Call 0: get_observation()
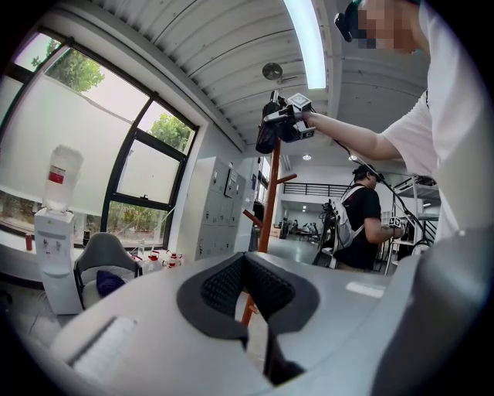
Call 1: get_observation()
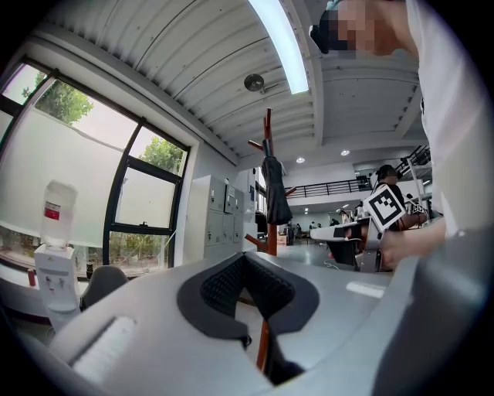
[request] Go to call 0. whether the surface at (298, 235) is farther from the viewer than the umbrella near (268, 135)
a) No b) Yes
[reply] b
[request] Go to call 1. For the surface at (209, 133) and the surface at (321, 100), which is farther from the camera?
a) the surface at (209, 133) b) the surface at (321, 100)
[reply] a
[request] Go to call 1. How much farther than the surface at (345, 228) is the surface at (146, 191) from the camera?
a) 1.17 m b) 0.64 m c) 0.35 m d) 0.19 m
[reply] a
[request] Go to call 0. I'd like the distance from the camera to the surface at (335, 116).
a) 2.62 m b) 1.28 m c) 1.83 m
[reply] b
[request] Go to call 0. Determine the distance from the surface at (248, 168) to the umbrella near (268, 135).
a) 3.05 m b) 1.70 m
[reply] a
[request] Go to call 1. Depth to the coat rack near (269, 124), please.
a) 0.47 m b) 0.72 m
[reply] a
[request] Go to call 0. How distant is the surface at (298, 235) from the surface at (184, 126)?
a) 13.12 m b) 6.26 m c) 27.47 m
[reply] b
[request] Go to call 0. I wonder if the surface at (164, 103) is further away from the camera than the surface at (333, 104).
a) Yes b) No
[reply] a
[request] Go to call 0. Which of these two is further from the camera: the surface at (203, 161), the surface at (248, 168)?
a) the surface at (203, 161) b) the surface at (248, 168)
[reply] b
